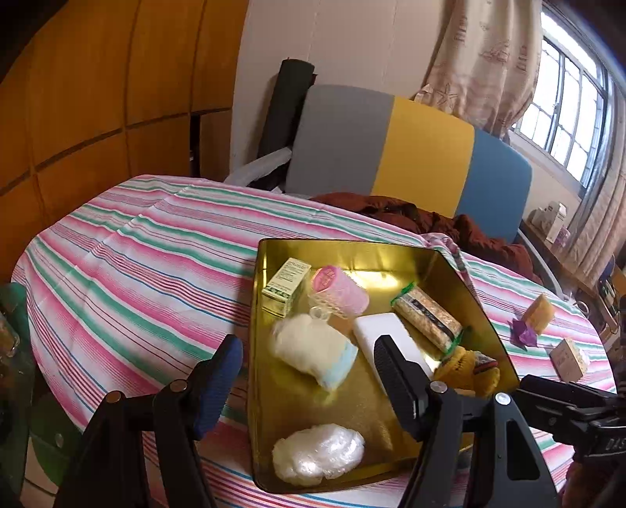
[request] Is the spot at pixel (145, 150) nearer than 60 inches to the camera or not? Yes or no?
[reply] yes
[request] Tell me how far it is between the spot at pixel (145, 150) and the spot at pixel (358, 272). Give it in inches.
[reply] 35.8
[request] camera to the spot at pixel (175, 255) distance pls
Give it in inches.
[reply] 12.9
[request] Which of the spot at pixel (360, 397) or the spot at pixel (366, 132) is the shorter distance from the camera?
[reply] spot at pixel (360, 397)
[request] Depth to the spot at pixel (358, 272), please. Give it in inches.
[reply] 13.7
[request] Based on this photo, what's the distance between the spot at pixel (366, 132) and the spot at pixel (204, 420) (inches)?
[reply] 40.6
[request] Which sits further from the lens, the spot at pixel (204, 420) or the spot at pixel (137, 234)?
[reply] spot at pixel (137, 234)
